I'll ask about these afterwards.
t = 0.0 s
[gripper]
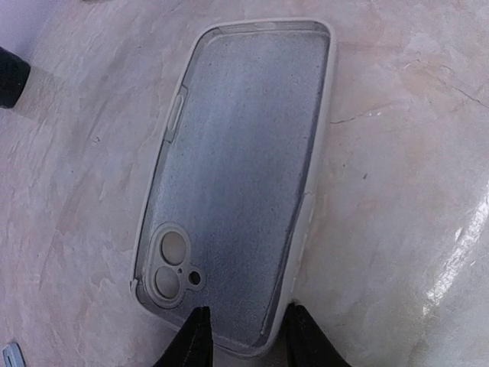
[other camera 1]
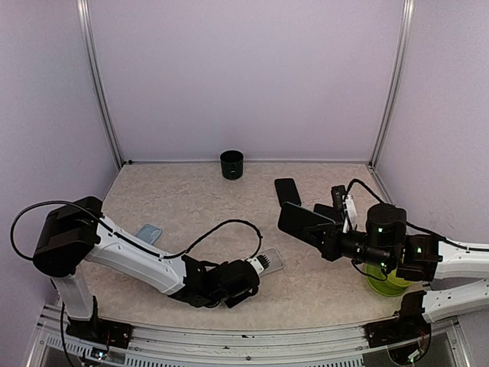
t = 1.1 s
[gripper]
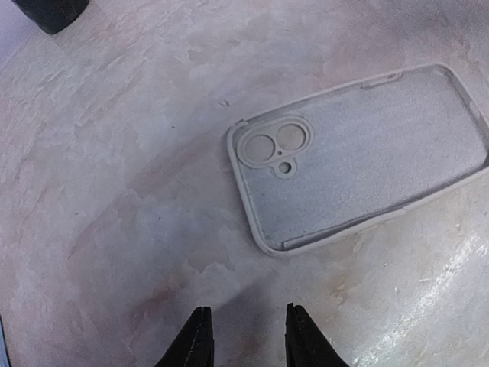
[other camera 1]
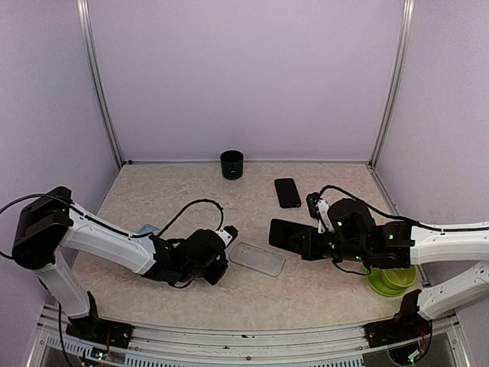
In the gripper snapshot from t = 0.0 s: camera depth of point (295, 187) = 4.2 inches
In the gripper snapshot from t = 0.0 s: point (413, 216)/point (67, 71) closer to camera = Point (413, 216)
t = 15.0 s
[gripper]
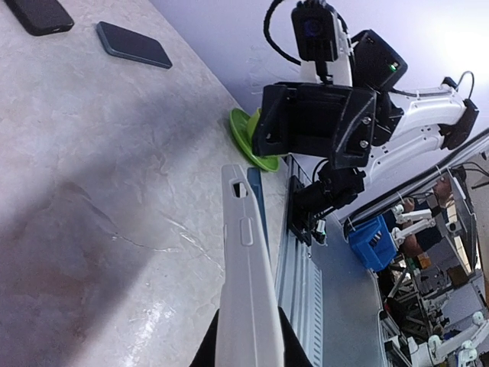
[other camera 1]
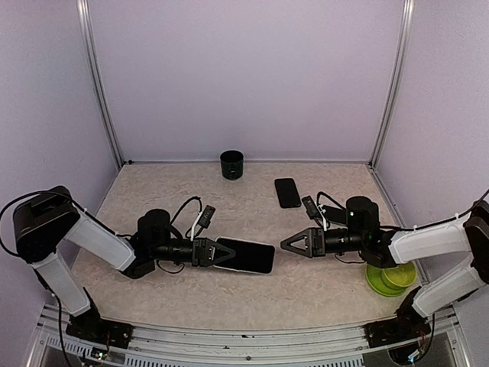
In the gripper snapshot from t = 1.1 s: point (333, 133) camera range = 5.5 inches
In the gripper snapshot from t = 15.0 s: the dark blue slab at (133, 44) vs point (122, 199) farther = The dark blue slab at (133, 44)
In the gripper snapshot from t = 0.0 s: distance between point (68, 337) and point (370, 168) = 8.9 inches
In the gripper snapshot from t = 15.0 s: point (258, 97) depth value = 26.9 inches
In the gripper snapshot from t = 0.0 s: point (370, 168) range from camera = 3.8 inches
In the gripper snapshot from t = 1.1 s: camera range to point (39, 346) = 5.3 inches
